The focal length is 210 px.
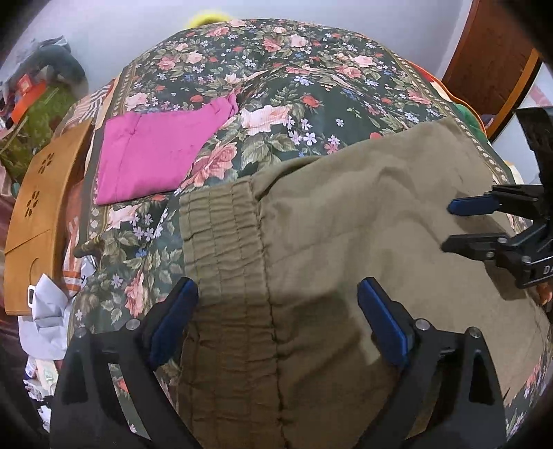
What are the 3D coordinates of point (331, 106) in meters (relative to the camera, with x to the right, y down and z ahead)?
(0.062, -0.133, 0.211)

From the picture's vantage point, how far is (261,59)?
0.394 m

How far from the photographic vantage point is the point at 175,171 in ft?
0.859

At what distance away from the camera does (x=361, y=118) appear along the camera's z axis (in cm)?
21.6

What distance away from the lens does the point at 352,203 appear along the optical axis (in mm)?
127

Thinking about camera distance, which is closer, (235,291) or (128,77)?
(235,291)

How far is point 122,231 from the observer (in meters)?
0.202

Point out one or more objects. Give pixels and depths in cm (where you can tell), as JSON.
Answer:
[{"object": "wooden board", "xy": [38, 207]}, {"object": "wooden door", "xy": [491, 62]}, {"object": "floral bedspread", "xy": [311, 69]}, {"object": "folded pink garment", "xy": [156, 155], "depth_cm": 26.0}]

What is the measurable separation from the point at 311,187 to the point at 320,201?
1.4 centimetres

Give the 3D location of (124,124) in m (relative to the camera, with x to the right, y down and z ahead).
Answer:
(-0.259, -0.165, 0.261)

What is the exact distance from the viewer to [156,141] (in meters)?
0.269

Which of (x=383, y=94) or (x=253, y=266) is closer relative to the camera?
(x=253, y=266)

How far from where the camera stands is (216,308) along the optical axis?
4.04 inches

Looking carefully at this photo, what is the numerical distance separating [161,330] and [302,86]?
27.2 cm

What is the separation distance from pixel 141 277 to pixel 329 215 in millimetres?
144

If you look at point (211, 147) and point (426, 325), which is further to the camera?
point (211, 147)

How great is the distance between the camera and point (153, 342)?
0.061 meters

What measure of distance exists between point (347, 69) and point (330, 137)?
308 millimetres
